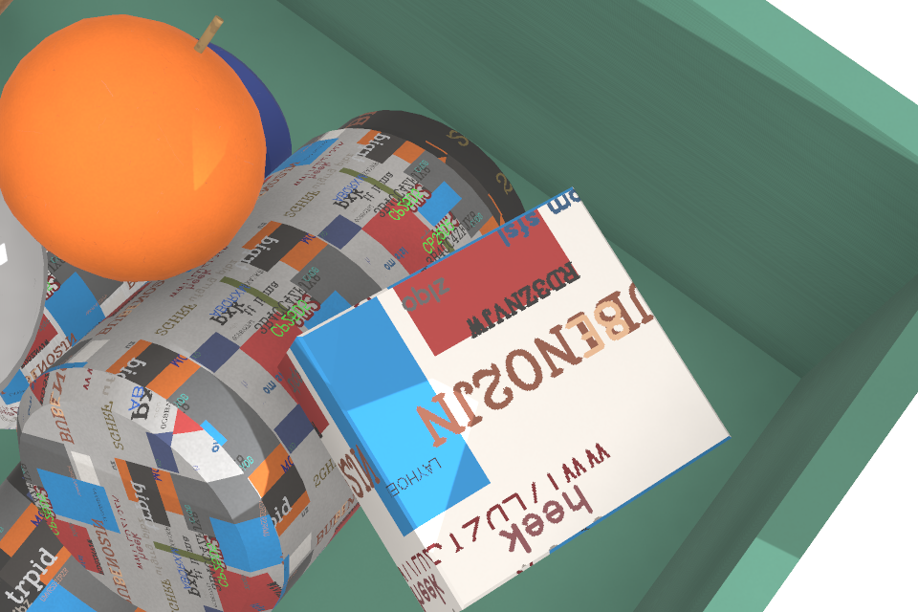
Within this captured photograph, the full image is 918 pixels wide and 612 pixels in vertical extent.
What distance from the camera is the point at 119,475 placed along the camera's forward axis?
0.433m

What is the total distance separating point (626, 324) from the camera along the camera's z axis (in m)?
0.428

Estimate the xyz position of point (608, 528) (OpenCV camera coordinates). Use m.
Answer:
(0.052, 0.077, 0.593)

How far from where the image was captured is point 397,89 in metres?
0.628

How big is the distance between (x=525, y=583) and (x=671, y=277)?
0.119 meters

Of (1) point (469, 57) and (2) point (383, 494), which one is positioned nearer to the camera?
(2) point (383, 494)

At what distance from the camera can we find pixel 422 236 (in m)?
0.479

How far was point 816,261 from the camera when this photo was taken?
0.498m

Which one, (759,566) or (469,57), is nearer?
(759,566)

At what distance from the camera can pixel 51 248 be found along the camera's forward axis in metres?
0.432

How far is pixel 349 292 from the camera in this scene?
1.497 ft

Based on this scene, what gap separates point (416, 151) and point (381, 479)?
12.8 centimetres

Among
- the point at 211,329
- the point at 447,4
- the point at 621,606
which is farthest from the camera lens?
the point at 621,606

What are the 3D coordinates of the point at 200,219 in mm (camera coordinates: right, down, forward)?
(-64, -22, 426)

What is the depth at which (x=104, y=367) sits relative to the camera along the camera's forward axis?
1.385 ft

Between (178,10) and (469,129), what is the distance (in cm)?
11.9

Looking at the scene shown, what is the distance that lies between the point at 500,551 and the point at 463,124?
244mm
